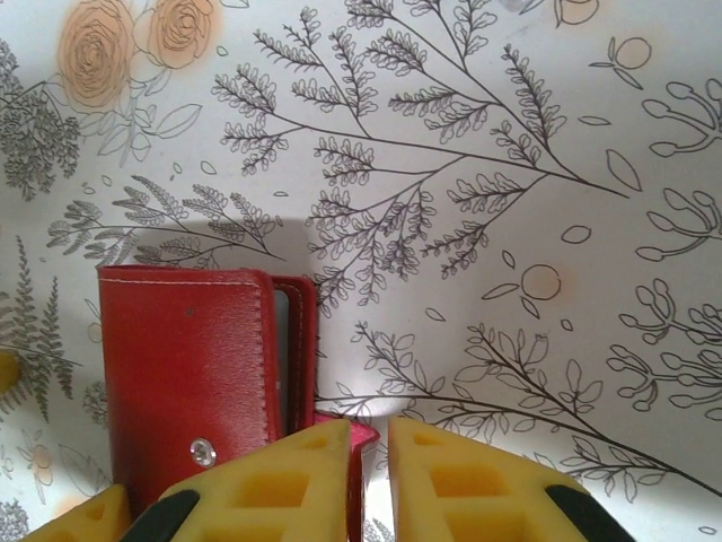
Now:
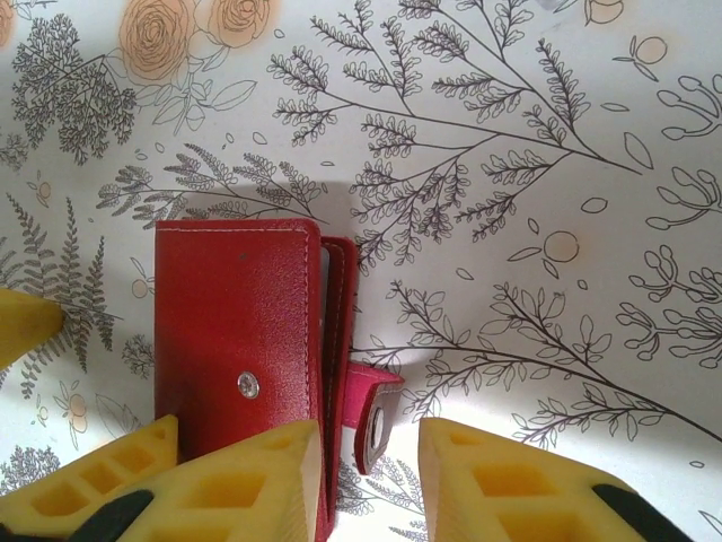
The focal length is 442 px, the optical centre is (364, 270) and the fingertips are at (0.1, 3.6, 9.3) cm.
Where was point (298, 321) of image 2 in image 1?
[253, 383]
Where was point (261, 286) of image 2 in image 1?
[211, 344]
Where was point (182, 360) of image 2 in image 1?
[132, 425]
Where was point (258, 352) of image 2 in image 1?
[213, 417]
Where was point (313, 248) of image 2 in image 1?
[265, 302]
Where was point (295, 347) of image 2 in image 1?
[251, 411]
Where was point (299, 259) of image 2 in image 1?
[250, 315]
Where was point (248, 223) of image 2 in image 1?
[194, 275]
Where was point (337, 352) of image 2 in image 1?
[301, 404]
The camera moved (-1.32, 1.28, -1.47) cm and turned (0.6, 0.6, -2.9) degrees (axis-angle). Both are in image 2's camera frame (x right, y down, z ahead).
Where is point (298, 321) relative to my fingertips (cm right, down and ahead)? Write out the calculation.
In image 1: (253, 383)
Lens distortion: small
Corrected for the turn = (253, 383) rotated by (-0.6, -0.6, 2.9) degrees = (242, 382)
Parallax in y = 382 - 321 = 61 px
Pixels from centre = 382 - 270 = 112 px
Depth = (focal length * move down - pixels from centre * move ahead) / parallax = (442 * 1.28 - 112 * (-1.47)) / 61 = (565.76 - (-164.64)) / 61 = 730.4 / 61 = 12.0 cm
Right of the camera = (x - centre x) * depth / focal length = (298 - 364) * 12.0 / 442 = -1.8 cm
Down from the camera = (y - centre y) * depth / focal length = (321 - 270) * 12.0 / 442 = 1.4 cm
From the fingertips = (right, down, depth) - fingertips = (-1.8, 1.4, 12.0) - (0.1, 3.6, 9.3) = (-1.9, -2.2, 2.7) cm
Between the fingers? no
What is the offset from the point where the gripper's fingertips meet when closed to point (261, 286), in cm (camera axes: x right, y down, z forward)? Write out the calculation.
In image 1: (211, 344)
Lens distortion: small
Corrected for the turn = (211, 344) rotated by (-0.6, -0.6, 2.9) degrees = (202, 341)
Parallax in x = 202 - 261 = -59 px
Pixels from centre = 202 - 364 = -162 px
Depth = (focal length * move right - pixels from centre * move ahead) / parallax = (442 * (-1.32) - (-162) * (-1.47)) / (-59) = (-583.44 - 238.14) / (-59) = -821.58 / (-59) = 13.9 cm
Right of the camera = (x - centre x) * depth / focal length = (261 - 364) * 13.9 / 442 = -3.2 cm
Down from the camera = (y - centre y) * depth / focal length = (286 - 270) * 13.9 / 442 = 0.5 cm
From the fingertips = (right, down, depth) - fingertips = (-3.2, 0.5, 13.9) - (0.1, 3.6, 9.3) = (-3.3, -3.1, 4.6) cm
Between the fingers? no
